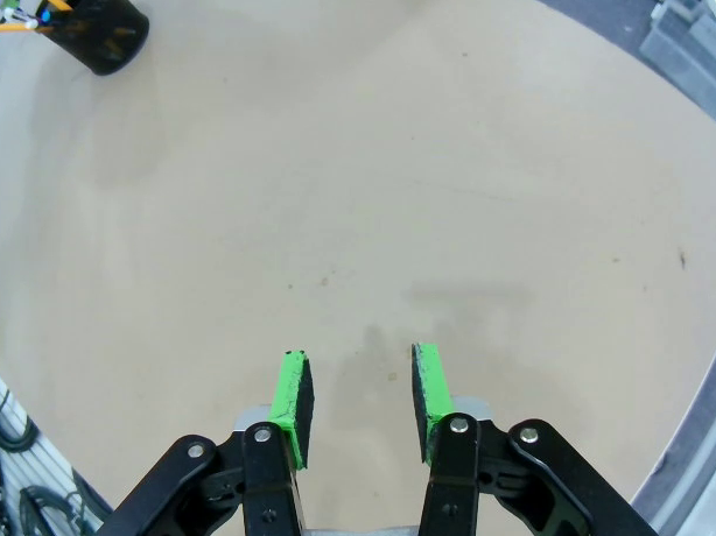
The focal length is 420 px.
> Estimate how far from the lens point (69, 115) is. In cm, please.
around 34.8 cm
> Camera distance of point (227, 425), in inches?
around 11.6 in
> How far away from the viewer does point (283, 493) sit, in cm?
around 8.0 cm
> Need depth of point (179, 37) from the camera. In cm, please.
around 33.7 cm
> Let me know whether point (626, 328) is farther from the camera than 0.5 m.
nope
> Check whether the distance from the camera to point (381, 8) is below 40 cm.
yep
